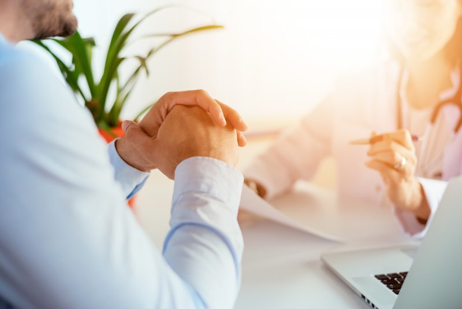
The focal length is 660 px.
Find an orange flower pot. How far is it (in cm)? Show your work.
Pixel: (111, 138)
Edges: (111, 128), (133, 206)
Size in the image = sqrt((133 - 111)**2 + (206 - 128)**2) = 81 px
True size ~ 15.8 cm
Distance = focal length * true size / size in the image = 660 * 15.8 / 81 = 128.7 cm
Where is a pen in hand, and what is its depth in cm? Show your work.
Pixel: (379, 139)
Edges: (349, 142), (421, 137)
Size in the image = sqrt((421 - 349)**2 + (142 - 137)**2) = 72 px
True size ~ 13.1 cm
Distance = focal length * true size / size in the image = 660 * 13.1 / 72 = 120.1 cm
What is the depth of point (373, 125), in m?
1.423
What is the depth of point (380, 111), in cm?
140.9
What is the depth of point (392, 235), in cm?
123.6
